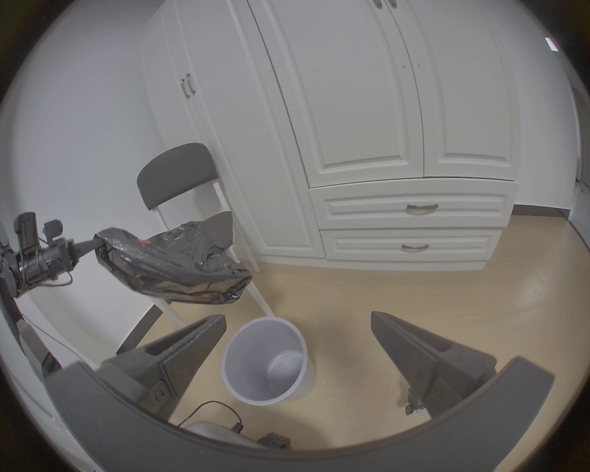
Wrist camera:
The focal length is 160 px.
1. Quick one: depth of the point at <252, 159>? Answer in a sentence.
The distance between the lens and the point at <252, 159> is 23.4 in.
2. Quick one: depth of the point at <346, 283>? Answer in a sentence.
The distance between the lens and the point at <346, 283> is 28.3 in.
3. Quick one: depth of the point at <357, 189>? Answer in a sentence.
The distance between the lens and the point at <357, 189> is 20.0 in.
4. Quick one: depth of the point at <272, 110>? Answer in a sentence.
The distance between the lens and the point at <272, 110> is 17.8 in.
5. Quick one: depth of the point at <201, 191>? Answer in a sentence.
The distance between the lens and the point at <201, 191> is 32.3 in.
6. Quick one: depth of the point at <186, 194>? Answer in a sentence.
The distance between the lens and the point at <186, 194> is 35.2 in.
